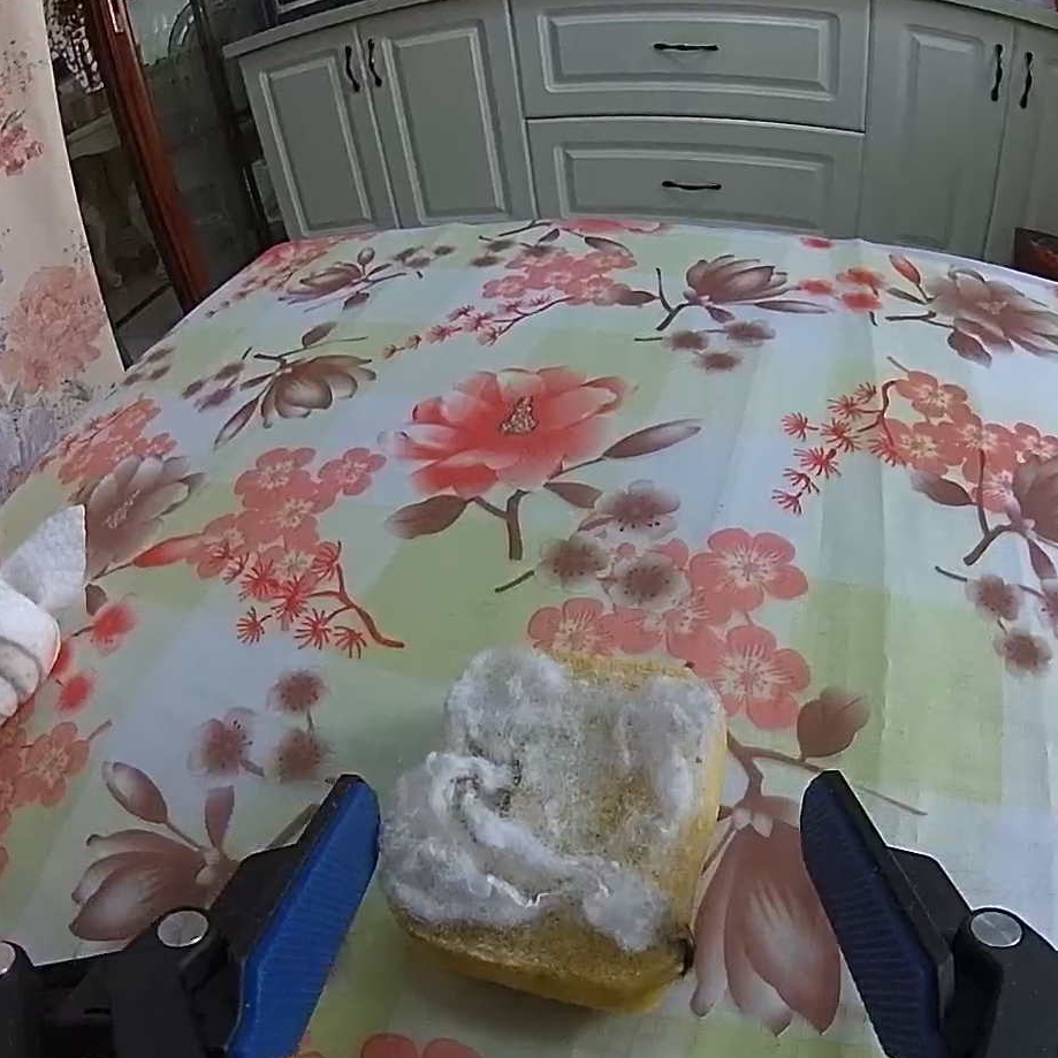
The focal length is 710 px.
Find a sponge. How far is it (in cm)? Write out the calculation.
Position in the image: (545, 847)
Opposite edges: (397, 790), (708, 850)
Apparent size = sqrt((708 - 397)^2 + (850 - 790)^2) = 317 px
Actual size ≈ 5.6 cm
Depth = focal length * actual size / apparent size = 710 * 5.6 / 317 = 12.5 cm
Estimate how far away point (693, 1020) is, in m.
0.118
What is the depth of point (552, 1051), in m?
0.117
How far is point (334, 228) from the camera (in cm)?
164.5
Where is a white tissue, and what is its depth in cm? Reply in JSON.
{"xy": [46, 572], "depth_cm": 18.5}
